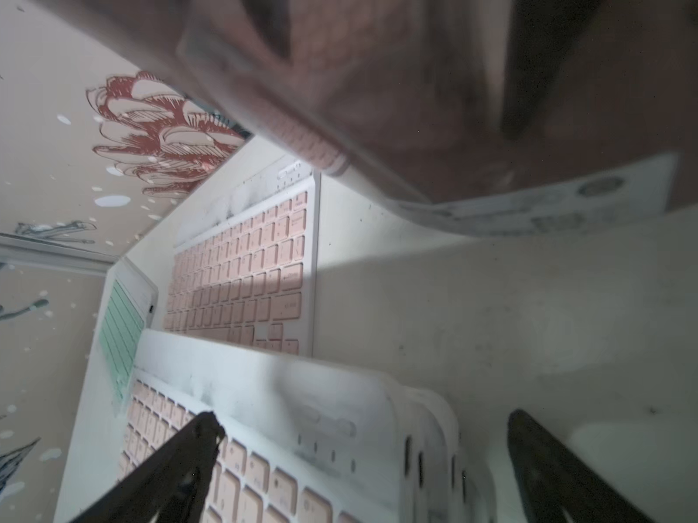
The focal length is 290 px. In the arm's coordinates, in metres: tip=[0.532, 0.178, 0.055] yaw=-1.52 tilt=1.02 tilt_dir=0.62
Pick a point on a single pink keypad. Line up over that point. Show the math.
Single pink keypad: at (253, 280)
Going straight down, the gripper lands at: (363, 425)
Gap right in the image ≈ -0.128 m
Gap up in the image ≈ 0.074 m
Image right, in the arm's axes = (cos(yaw), sin(yaw)) = (cos(-1.52), sin(-1.52)) = (0.051, -0.999)
Image up, in the arm's axes = (-sin(yaw), cos(yaw)) = (0.999, 0.051)
Move = gap right × image right + gap up × image up = -0.128 × (0.051, -0.999) + 0.074 × (0.999, 0.051) = (0.067, 0.132) m
Goal = tip + move = (0.532, 0.178) + (0.067, 0.132) = (0.599, 0.310) m
Distance to move = √(0.067² + 0.132²) = 0.148 m
Already lined up (within 0.02 m)? 0.148 ≥ 0.02, so no
